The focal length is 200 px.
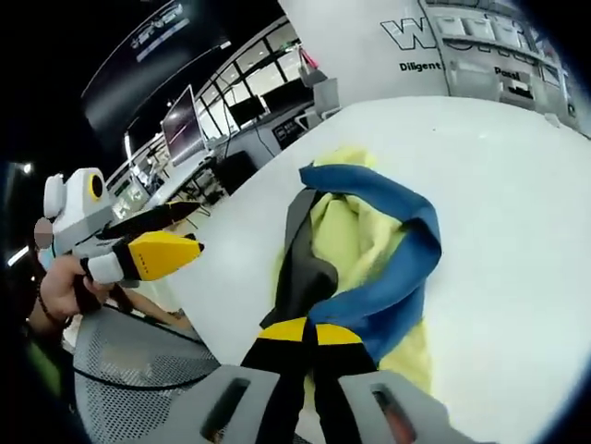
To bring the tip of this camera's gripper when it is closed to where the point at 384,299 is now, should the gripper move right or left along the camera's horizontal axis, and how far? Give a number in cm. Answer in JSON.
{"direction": "right", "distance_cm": 4.5}

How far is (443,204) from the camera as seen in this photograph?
8.10 inches

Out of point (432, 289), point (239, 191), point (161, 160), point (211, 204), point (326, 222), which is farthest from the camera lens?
point (161, 160)

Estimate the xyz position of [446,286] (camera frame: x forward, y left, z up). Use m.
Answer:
(0.140, -0.128, -0.050)

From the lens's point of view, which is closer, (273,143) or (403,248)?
(403,248)

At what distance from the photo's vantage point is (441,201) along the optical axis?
0.211 metres

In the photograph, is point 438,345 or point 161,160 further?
point 161,160

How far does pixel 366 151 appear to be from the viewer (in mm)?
311

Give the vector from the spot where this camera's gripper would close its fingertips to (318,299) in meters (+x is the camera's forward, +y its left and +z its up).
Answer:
(0.034, 0.002, -0.003)

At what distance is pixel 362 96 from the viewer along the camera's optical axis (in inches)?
82.17

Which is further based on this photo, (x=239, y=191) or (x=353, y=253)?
(x=239, y=191)

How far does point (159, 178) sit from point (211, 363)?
466.5cm

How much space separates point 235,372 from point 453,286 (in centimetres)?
18.1

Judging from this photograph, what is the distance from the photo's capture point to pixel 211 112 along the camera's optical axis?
4.275 m

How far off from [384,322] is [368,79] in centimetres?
278.2

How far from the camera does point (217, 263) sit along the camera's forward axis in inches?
12.09

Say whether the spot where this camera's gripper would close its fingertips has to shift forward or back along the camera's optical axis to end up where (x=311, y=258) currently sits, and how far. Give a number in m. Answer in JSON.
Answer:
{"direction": "forward", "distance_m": 0.057}

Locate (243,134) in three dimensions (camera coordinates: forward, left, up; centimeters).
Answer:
(208.7, 78.2, 119.0)

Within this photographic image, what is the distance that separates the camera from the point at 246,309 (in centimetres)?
21.5

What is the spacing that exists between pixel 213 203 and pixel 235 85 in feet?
10.006

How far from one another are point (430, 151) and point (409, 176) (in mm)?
108

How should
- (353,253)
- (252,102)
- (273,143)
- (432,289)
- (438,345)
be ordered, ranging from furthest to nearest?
(252,102), (273,143), (353,253), (432,289), (438,345)

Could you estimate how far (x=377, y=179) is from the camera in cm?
23.2

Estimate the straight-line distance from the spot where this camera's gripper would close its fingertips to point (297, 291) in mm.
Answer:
42

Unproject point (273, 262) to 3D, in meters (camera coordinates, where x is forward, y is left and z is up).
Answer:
(0.255, 0.044, -0.041)

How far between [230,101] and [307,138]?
471.7cm

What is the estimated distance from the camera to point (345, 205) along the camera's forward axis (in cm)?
25.2
